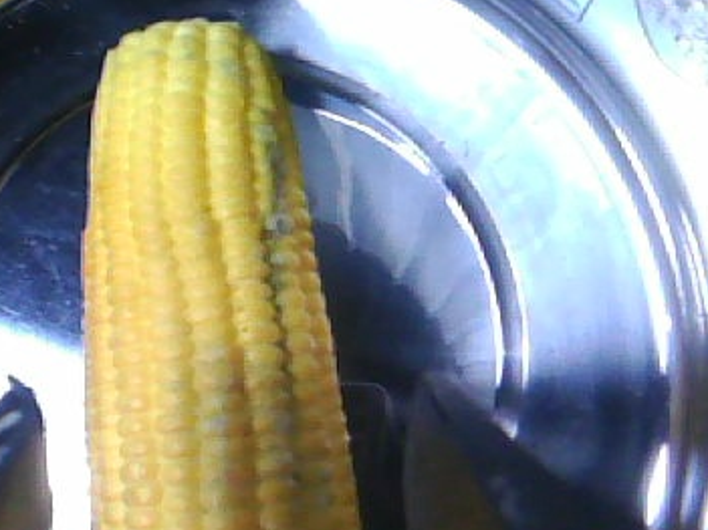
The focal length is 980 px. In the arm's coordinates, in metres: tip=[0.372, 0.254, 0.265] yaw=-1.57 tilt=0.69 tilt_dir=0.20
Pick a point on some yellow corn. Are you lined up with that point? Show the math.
Yellow corn: pixel (204, 387)
Going straight down, the gripper lands at: (268, 464)
Offset right in the image ≈ -0.010 m
Offset up in the image ≈ 0.013 m
Image right, in the arm's axes = (cos(yaw), sin(yaw)) = (cos(-1.57), sin(-1.57)) = (0.001, -1.000)
Image up, in the arm's axes = (-sin(yaw), cos(yaw)) = (1.000, 0.001)
Move = offset right × image right + offset up × image up = -0.010 × (0.001, -1.000) + 0.013 × (1.000, 0.001) = (0.013, 0.010) m
Goal = tip + move = (0.372, 0.254) + (0.013, 0.010) = (0.385, 0.264) m
Length of the move = √(0.013² + 0.010²) = 0.016 m
Lined up (within 0.02 m)? 0.016 < 0.02, so yes
